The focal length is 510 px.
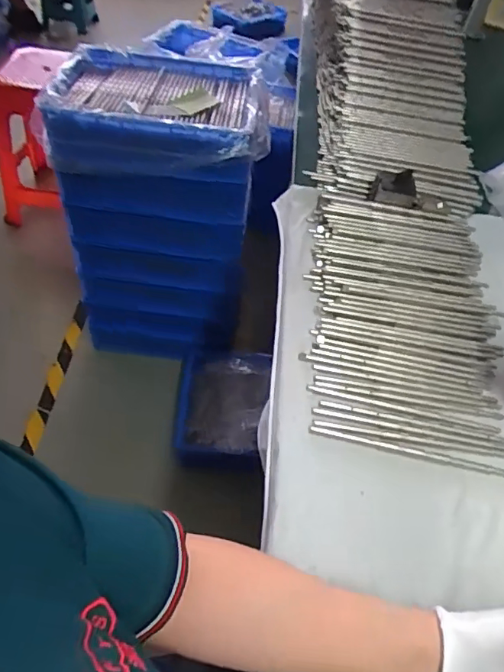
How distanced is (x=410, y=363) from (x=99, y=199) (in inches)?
30.24

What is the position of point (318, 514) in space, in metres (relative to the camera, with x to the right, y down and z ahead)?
(0.062, 0.165, 0.469)

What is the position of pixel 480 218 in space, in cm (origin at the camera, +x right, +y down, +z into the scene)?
(36.7, -18.9, 81.0)

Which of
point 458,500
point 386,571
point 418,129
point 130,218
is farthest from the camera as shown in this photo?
point 130,218

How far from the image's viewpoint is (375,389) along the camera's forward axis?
22.34 inches

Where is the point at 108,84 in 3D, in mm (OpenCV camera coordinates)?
(-299, -524, 1052)

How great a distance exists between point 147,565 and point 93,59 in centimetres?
111.9

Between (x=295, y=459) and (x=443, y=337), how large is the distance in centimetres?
26.2

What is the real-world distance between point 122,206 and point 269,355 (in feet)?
1.695

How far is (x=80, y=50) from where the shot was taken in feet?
3.595

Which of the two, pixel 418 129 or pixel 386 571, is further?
pixel 418 129

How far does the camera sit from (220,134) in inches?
38.02

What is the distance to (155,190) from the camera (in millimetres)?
1050

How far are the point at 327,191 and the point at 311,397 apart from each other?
1.226ft

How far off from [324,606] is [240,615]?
6.4 centimetres

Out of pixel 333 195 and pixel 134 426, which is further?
pixel 134 426

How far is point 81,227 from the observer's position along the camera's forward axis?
1.139m

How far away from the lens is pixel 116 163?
3.269 ft

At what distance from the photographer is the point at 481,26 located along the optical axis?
57.99 inches

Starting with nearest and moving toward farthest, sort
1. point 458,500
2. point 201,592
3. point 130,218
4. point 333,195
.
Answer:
point 201,592, point 458,500, point 333,195, point 130,218

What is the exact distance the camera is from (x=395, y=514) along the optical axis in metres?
0.478

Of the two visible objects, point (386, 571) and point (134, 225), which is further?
point (134, 225)

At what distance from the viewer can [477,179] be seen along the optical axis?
0.825 metres
